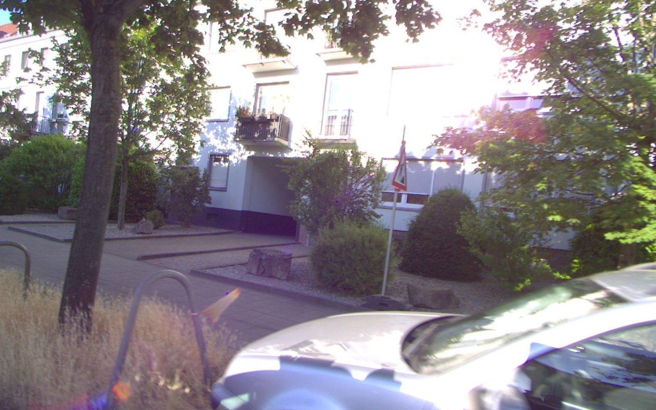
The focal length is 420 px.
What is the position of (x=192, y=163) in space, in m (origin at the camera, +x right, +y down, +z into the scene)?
(-6.27, -1.85, 19.20)

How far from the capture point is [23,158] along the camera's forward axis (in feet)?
56.3

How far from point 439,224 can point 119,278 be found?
7547 mm

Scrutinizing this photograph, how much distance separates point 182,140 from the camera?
13192 mm

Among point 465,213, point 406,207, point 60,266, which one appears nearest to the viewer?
point 60,266

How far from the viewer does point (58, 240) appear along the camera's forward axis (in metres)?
11.1

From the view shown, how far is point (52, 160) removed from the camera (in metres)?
18.2

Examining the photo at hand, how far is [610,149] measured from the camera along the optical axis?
5.83 m

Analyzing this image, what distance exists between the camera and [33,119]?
78.1 feet

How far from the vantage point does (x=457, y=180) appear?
44.7ft

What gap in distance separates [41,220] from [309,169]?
36.7 ft

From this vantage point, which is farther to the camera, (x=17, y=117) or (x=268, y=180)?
(x=17, y=117)

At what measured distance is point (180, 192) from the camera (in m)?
16.0

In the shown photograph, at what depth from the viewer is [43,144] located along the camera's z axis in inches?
698

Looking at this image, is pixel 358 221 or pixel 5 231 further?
pixel 5 231

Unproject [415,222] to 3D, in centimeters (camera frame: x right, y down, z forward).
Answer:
(238, 47, 1172)

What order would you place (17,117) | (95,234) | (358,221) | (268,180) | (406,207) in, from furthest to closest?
(17,117) → (268,180) → (406,207) → (358,221) → (95,234)

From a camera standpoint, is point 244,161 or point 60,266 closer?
point 60,266

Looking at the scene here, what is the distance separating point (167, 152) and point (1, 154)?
11.5m

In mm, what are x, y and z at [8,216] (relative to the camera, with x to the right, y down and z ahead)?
(-12038, 396, 15103)

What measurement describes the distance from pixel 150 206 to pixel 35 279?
44.6ft

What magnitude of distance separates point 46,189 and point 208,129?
288 inches

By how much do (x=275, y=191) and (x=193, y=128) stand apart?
550 centimetres
